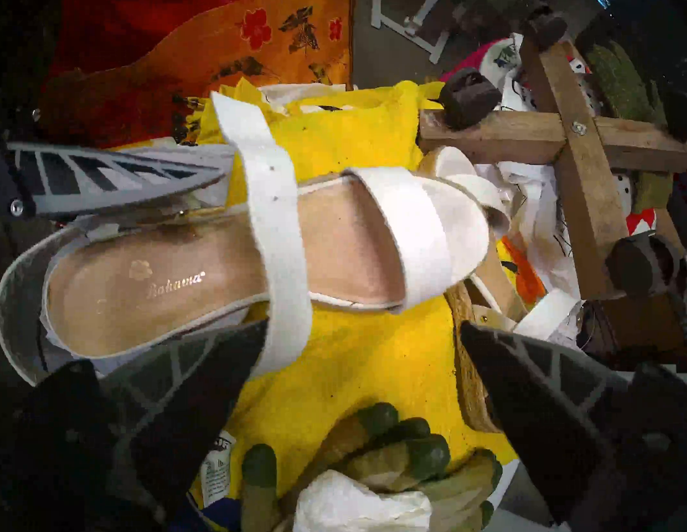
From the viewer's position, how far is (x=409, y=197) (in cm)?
17.3

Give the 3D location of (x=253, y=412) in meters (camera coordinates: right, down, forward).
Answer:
(-0.056, 0.091, 0.193)

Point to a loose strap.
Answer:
(268, 213)

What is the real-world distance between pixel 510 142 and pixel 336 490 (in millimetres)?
307

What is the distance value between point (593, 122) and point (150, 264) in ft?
1.274

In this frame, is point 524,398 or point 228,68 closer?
point 524,398

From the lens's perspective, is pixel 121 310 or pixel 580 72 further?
pixel 580 72

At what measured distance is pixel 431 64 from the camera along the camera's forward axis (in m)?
1.815

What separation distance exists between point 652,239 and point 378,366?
222 millimetres

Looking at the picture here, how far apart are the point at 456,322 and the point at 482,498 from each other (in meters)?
0.136

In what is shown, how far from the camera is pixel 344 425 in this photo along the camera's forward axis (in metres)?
0.202

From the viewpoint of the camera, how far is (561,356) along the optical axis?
0.075m

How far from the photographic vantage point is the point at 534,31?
27.0 centimetres

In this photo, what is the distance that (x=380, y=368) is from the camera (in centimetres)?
21.9

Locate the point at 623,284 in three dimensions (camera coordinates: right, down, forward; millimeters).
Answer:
(209, 17, 201)

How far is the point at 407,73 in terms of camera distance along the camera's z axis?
1.694 meters

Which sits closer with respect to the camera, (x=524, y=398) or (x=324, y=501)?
(x=524, y=398)

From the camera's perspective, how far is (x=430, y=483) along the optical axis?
0.187 metres
